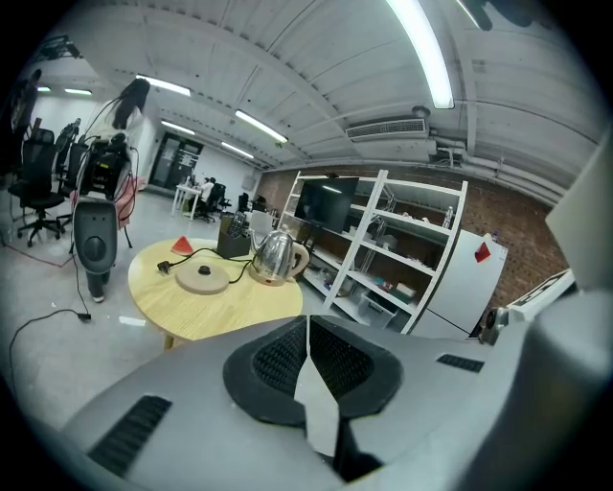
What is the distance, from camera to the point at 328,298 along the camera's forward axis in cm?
190.2

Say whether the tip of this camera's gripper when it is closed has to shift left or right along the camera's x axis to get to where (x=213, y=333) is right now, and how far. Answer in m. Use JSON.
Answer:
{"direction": "left", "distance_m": 0.196}

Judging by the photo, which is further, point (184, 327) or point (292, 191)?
point (292, 191)

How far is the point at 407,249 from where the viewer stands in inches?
73.09

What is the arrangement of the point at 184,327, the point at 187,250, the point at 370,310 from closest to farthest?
the point at 184,327
the point at 187,250
the point at 370,310

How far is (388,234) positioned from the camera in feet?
6.837

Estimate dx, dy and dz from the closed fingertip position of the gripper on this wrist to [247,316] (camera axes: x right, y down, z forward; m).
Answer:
(-0.155, 0.125, 0.212)

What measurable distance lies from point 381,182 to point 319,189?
91.4 cm

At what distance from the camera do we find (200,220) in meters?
3.448

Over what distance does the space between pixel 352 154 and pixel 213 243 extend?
11.934 feet

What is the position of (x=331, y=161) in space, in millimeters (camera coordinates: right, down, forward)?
(600, -2016, 3197)

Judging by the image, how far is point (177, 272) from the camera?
317 millimetres

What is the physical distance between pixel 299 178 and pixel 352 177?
1.740 metres

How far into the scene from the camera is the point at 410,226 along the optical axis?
1.535m

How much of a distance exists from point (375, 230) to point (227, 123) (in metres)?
4.849

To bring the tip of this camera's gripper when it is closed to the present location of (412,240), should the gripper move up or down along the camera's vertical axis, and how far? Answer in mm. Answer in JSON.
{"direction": "up", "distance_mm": 119}

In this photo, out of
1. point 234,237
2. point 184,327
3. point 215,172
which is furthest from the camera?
point 215,172

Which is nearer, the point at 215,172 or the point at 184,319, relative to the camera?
the point at 184,319

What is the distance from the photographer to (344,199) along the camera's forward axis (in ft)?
5.578

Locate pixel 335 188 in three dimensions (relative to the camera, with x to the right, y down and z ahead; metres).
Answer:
(0.386, -0.762, 1.860)

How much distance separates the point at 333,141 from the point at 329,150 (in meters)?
0.491

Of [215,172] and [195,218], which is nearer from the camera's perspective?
[195,218]

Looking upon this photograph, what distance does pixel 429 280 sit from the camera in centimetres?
155.4

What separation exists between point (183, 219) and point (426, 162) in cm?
509.8

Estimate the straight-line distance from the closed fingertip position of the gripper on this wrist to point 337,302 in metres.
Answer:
1.887

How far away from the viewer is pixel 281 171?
522.0 cm

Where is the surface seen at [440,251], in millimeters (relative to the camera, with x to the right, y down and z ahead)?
(1743, 92, 1502)
